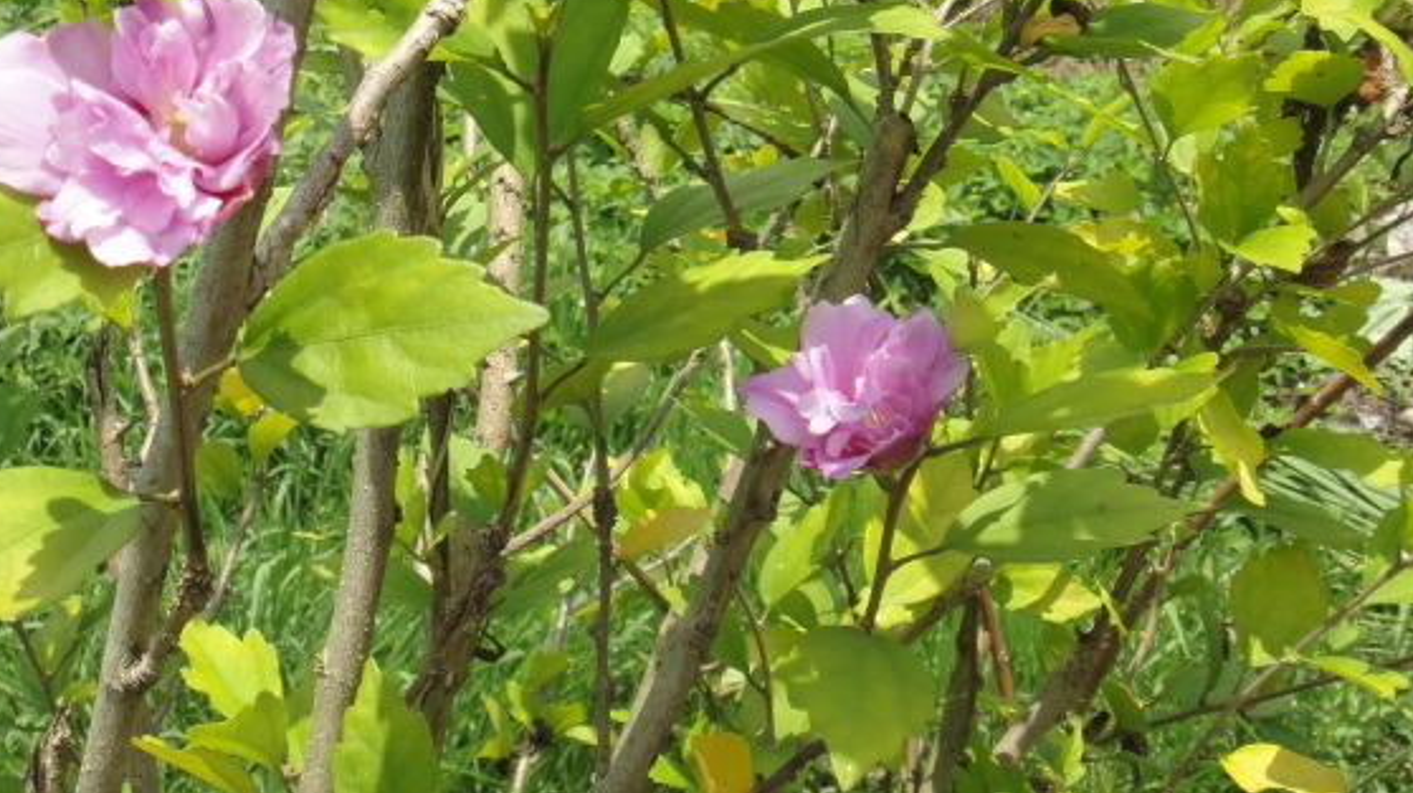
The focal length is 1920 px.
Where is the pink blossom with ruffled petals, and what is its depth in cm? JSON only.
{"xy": [135, 120], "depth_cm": 37.0}
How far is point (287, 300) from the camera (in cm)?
41.7
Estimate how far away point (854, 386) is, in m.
0.512
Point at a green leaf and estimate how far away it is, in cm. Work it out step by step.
Position in the image: (376, 330)
Opposite edges: (244, 363), (538, 307)
Apparent size = sqrt((538 - 244)^2 + (363 - 307)^2) = 299 px
Actual size ≈ 6.3 cm
Depth = focal length * actual size / apparent size = 1920 * 6.3 / 299 = 40.5 cm
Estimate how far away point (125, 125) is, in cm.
36.9
